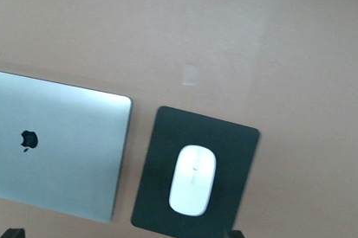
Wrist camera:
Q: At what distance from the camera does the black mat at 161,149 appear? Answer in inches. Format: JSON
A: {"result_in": 21.1}
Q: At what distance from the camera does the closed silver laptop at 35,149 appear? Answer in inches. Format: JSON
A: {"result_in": 21.6}
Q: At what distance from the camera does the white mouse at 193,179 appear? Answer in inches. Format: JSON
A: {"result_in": 21.0}
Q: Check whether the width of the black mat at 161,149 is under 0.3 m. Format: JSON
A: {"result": true}
